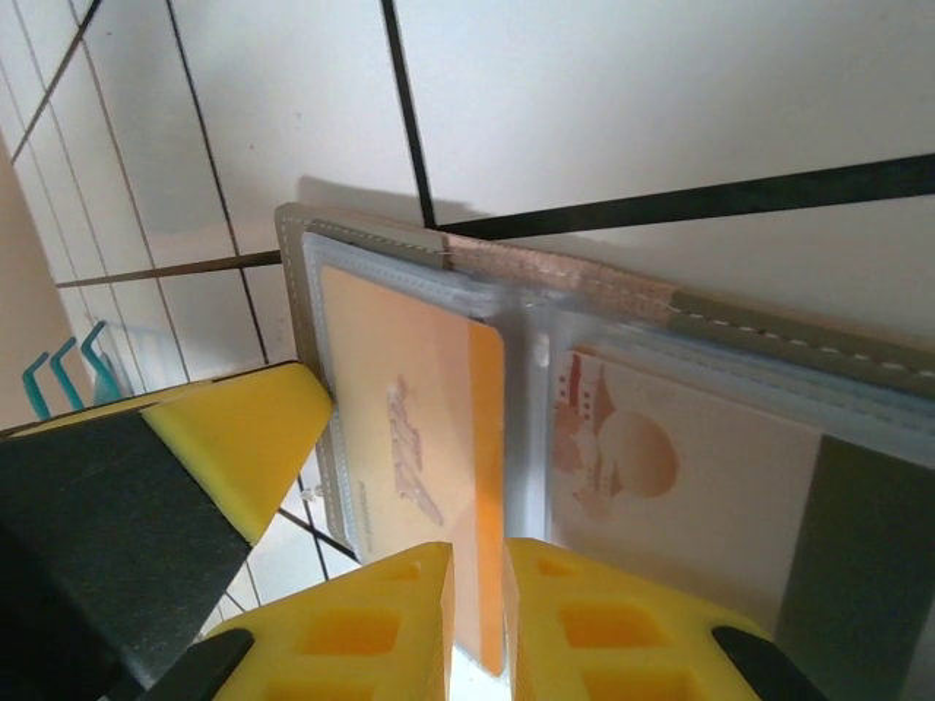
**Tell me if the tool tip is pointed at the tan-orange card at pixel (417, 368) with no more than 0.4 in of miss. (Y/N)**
N

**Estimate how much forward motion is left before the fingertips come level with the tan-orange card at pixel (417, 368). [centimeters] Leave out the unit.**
3.5

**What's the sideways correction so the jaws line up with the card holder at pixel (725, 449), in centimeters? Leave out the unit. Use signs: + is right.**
3.3

